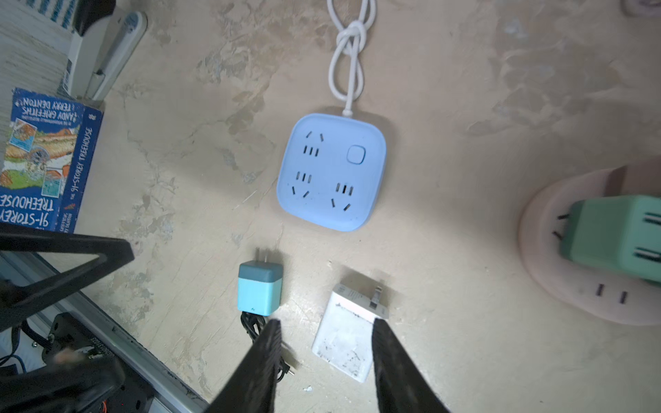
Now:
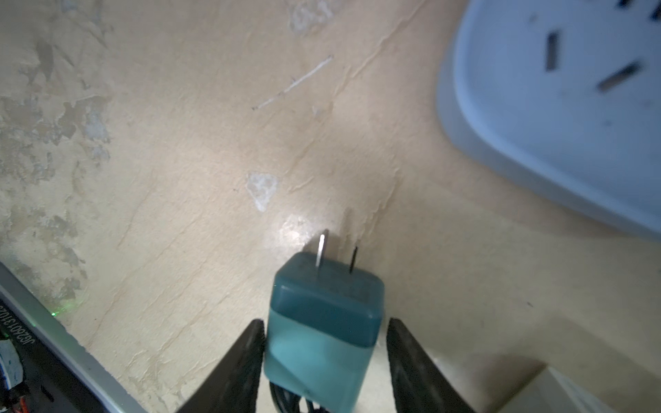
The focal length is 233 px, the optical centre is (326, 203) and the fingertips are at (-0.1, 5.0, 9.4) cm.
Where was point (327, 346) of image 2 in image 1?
[256, 285]
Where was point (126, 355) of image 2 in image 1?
[171, 344]
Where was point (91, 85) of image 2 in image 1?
[166, 209]
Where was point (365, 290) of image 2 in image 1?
[269, 266]
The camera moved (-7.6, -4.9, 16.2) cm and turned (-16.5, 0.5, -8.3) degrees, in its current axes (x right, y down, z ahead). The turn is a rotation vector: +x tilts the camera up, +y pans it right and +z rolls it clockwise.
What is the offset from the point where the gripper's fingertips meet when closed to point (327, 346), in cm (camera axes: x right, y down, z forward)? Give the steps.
In image 1: (256, 285)
Lens distortion: small
Corrected for the turn = (256, 285) rotated by (16.5, -0.5, 8.3) degrees = (251, 205)
Disparity in y = 205 - 346 = -141 px
Pixels from centre = 205 - 203 = 2 px
Depth = (focal length * move down - pixels from centre * move ahead) / disparity = (233 * (-4.9) - 2 * 16.2) / (-141) = (-1141.7 - 32.4) / (-141) = -1174.1 / (-141) = 8.3 cm
Right of the camera ≈ 0.0 cm
Down from the camera ≈ 4.8 cm
From the fingertips = (right, down, depth) - fingertips = (0.0, 4.8, 8.3) - (-0.1, 5.0, 9.4) = (0.1, -0.2, -1.1) cm
Between the fingers? yes
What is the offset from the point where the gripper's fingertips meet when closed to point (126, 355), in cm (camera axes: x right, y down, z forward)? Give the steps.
In image 1: (171, 344)
Lens distortion: small
Corrected for the turn = (171, 344) rotated by (16.5, -0.5, 8.3) degrees = (172, 244)
Disparity in y = 244 - 355 = -111 px
Pixels from centre = 244 - 203 = 41 px
Depth = (focal length * move down - pixels from centre * move ahead) / disparity = (233 * (-4.9) - 41 * 16.2) / (-111) = (-1141.7 - 664.2) / (-111) = -1805.9 / (-111) = 16.3 cm
Right of the camera ≈ -14.0 cm
Down from the camera ≈ 10.0 cm
From the fingertips = (right, down, depth) - fingertips = (-14.0, 10.0, 16.3) - (-0.1, 5.0, 9.4) = (-13.9, 5.0, 6.9) cm
Between the fingers? no
